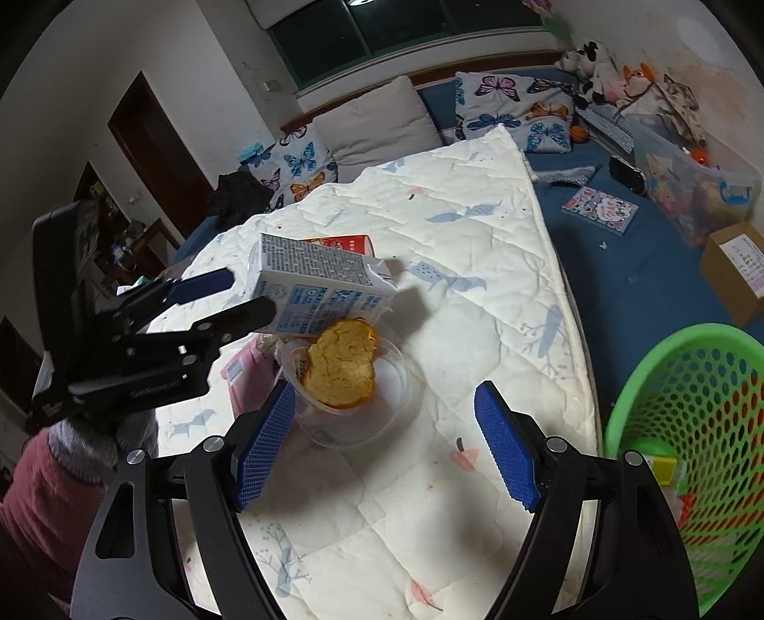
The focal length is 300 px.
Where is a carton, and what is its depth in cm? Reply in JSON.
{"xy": [316, 294], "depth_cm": 19.6}
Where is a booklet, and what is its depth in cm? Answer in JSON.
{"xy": [599, 210], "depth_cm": 64.9}
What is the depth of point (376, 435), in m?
0.194
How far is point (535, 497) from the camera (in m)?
0.059
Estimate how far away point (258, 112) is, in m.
1.537
